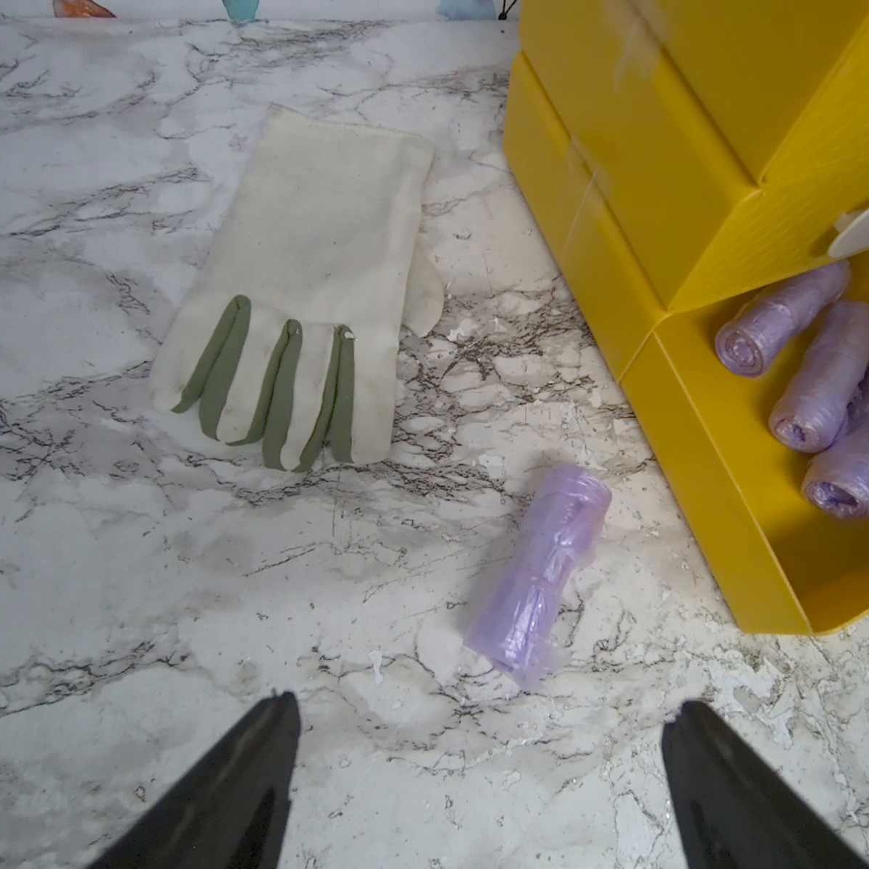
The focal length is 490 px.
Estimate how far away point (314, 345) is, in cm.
30.4
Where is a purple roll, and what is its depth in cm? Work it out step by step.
Position in the image: (510, 631)
Opposite edges: (499, 668), (592, 475)
Size in pixels = √((592 - 499)² + (668 - 475)²) = 214 px
Actual size ≈ 10.5 cm
Depth = focal length · actual size / size in pixels = 490 · 10.5 / 214 = 24.0 cm
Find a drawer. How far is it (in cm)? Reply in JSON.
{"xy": [820, 82], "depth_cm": 14.7}
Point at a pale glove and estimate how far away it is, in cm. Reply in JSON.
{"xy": [279, 348], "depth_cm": 30.2}
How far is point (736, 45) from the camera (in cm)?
17.0
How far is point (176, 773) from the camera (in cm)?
23.6
